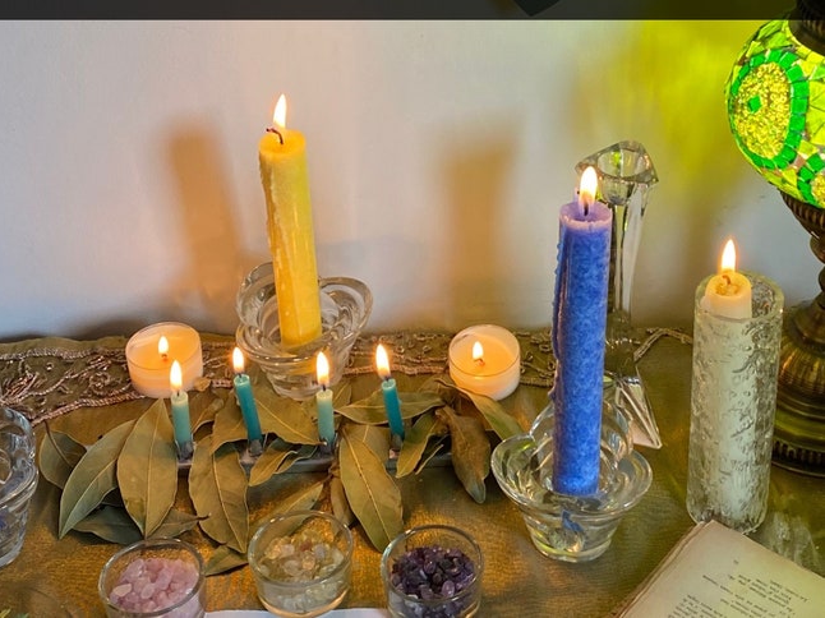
From this photo, how wide is the yellow taper candle at pixel 291,230 in centimeters? No need to be exact.
=> 2
From this photo, how wide is the clear glass candle holder at pixel 733,409 in centimeters? No need to be exact.
=> 4
Among the glass candlestick holder at pixel 626,238 and the clear glass candle holder at pixel 733,409, which one is larger lengthwise?
=> glass candlestick holder
